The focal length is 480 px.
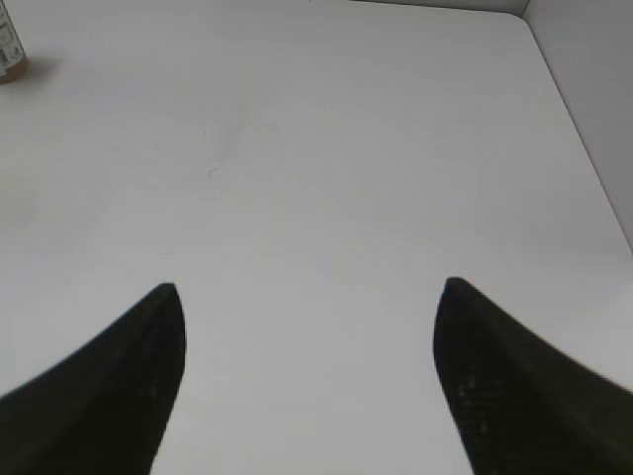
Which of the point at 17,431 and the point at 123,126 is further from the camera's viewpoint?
the point at 123,126

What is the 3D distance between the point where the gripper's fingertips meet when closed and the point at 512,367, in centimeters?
5.1

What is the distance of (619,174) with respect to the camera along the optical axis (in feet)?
1.399

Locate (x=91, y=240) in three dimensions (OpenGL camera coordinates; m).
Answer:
(-0.173, -0.016, -0.372)

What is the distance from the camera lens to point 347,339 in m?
0.337

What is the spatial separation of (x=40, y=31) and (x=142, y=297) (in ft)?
1.185

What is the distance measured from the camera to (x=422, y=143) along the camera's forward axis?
46.2 cm

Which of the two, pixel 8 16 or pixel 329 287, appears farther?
pixel 8 16

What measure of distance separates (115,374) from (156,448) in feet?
0.105

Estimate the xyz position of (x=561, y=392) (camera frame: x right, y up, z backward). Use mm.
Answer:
(36, -26, -74)

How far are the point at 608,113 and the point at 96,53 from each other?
0.505 m

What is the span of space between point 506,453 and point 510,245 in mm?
334

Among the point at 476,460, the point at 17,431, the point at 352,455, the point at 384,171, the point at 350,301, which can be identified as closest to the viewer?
the point at 17,431

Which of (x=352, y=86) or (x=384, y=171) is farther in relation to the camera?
(x=352, y=86)

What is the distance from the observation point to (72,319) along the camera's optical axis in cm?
33.3

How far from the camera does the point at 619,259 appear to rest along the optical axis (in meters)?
0.395

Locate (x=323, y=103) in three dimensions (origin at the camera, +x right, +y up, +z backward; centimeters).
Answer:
(0.5, 11.7, -48.8)

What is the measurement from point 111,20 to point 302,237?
14.28 inches

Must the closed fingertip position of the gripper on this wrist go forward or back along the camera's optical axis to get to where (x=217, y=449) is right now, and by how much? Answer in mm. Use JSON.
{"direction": "forward", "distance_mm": 169}

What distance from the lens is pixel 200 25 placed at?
0.556 meters

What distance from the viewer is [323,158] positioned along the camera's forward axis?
441 millimetres

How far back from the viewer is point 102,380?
0.254 ft

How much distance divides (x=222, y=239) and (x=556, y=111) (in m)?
0.369

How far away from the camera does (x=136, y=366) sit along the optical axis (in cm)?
9.0

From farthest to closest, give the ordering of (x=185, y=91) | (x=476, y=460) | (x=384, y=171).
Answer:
(x=185, y=91) > (x=384, y=171) > (x=476, y=460)

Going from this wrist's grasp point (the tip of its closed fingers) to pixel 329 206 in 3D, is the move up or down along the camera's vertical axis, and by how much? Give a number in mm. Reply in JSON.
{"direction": "up", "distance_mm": 37}

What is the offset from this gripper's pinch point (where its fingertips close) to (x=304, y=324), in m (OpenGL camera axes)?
(-0.009, -0.048, -0.221)
